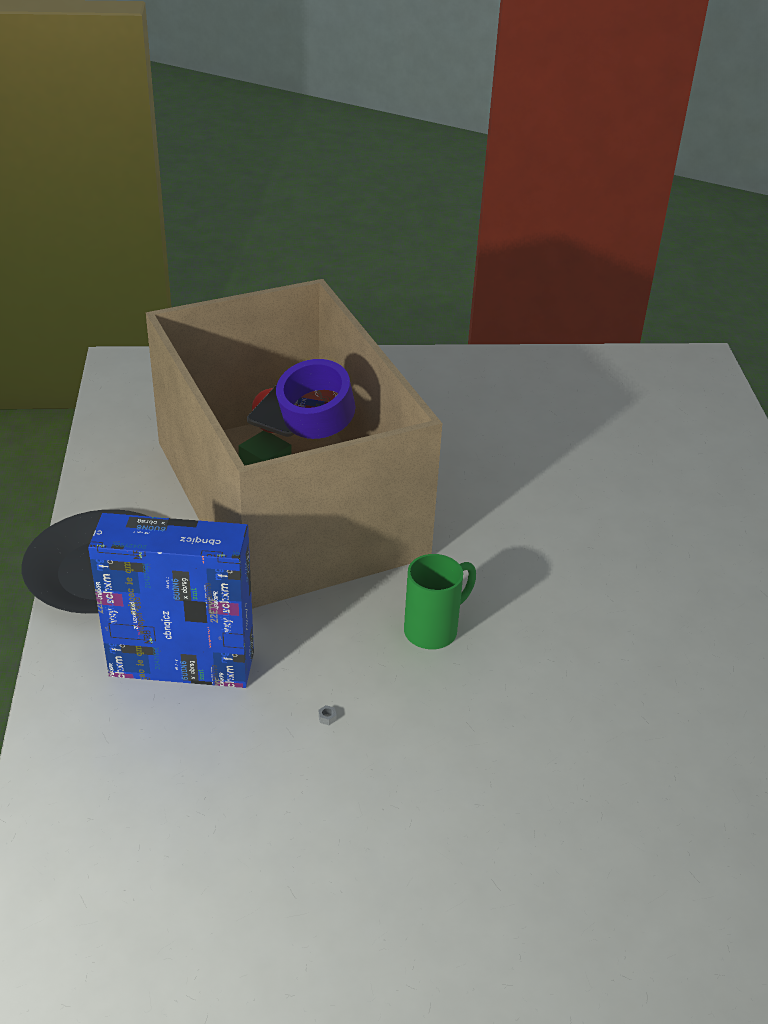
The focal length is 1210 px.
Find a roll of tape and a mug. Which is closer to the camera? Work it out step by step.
Roll of tape: pixel (310, 382), depth ≈ 160.3 cm
Mug: pixel (435, 607), depth ≈ 144.2 cm
Compare the depths: 144.2 < 160.3
Closer: mug
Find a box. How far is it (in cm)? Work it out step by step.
Pixel: (174, 599)
Endpoints: (96, 594), (251, 606)
Apparent span = sqrt((251 - 96)^2 + (606 - 594)^2) = 155 px
True span ≈ 17.2 cm
Distance = focal length * true span / apparent span = 1210 * 17.2 / 155 = 134.3 cm
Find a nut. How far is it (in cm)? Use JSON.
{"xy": [325, 718], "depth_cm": 138.5}
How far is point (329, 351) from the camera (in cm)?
175.9
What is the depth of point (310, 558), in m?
1.521
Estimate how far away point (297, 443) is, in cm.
179.6
